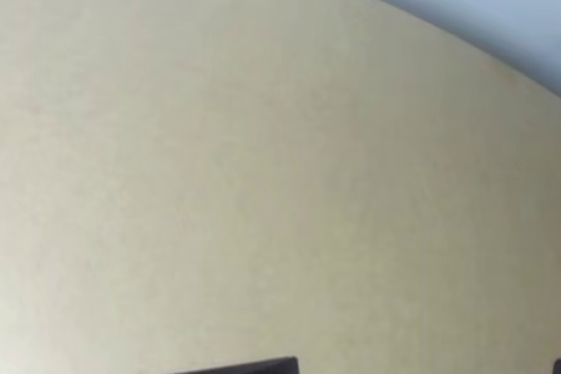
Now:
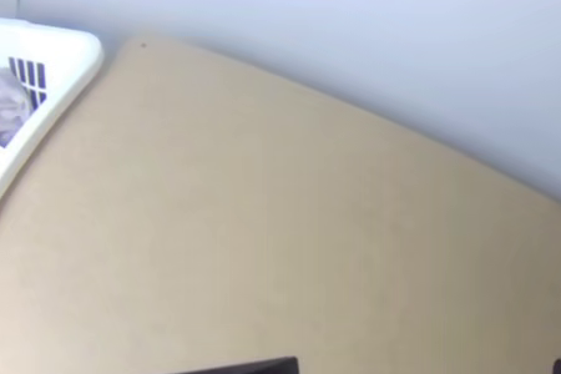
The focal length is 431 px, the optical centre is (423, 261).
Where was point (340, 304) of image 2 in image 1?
[189, 222]
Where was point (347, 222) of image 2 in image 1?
[204, 106]
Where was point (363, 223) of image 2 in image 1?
[226, 104]
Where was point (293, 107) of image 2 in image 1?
out of view
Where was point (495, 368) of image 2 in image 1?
[396, 286]
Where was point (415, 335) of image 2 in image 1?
[289, 253]
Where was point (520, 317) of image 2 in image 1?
[435, 214]
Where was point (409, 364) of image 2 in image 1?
[279, 293]
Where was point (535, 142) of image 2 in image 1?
out of view
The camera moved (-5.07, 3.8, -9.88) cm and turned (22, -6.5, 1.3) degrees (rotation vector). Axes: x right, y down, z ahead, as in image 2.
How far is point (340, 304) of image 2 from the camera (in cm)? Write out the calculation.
In image 1: (189, 222)
Lens distortion: too large to triangulate
Estimated depth ~ 34.5 cm
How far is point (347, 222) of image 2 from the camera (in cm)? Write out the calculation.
In image 1: (204, 106)
Lens distortion: too large to triangulate
Estimated depth ~ 38.9 cm
